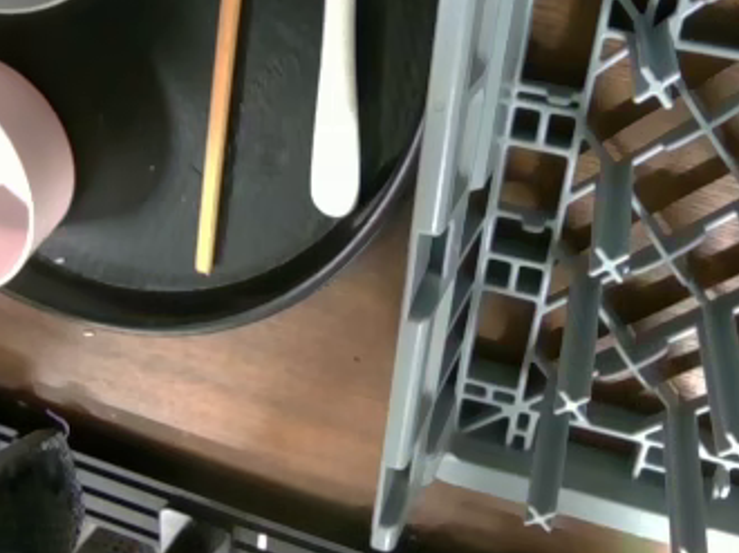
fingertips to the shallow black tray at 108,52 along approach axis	26.0 centimeters.
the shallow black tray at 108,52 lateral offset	14.5 centimeters left.
